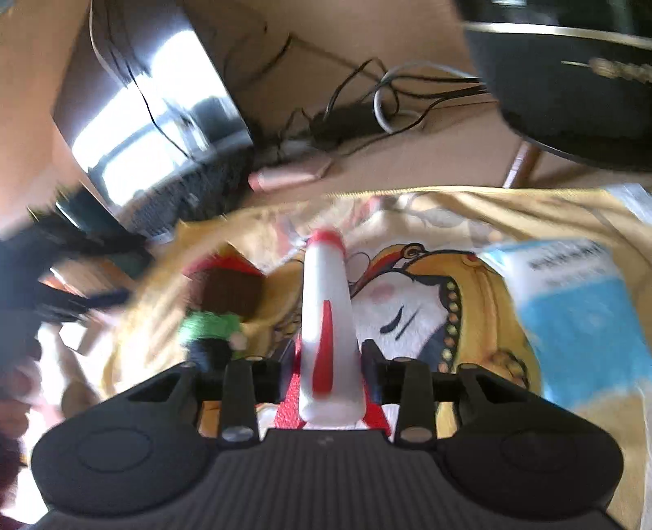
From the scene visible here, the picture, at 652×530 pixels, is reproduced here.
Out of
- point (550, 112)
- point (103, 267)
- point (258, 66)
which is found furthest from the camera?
point (103, 267)

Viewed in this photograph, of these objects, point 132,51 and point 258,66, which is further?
point 258,66

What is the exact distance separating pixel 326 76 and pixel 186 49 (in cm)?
21.3

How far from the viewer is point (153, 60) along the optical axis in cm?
29.5

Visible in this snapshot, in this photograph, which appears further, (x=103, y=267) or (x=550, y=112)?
(x=103, y=267)

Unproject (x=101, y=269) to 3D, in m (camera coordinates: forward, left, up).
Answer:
(0.472, 0.444, 0.006)

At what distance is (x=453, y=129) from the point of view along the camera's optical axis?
360 mm

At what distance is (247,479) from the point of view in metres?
0.04

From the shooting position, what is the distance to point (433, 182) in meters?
0.31

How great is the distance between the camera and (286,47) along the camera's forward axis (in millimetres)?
362

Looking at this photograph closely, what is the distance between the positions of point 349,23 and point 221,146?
25.0 cm

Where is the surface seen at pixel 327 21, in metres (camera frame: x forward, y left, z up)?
(0.310, -0.001, 0.348)

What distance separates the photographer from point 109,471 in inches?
1.36

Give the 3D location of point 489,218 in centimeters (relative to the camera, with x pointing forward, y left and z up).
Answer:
(23.1, -14.1, 4.7)

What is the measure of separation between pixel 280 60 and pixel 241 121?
16.0 cm

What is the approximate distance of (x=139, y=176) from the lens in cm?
54.6

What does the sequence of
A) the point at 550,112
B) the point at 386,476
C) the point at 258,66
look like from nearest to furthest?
1. the point at 386,476
2. the point at 550,112
3. the point at 258,66

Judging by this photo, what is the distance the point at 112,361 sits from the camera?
0.40m

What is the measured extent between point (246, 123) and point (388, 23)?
0.762ft

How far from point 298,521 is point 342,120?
473 mm

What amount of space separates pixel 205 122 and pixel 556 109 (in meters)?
0.40

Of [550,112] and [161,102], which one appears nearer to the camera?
[550,112]

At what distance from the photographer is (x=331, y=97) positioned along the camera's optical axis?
0.41m
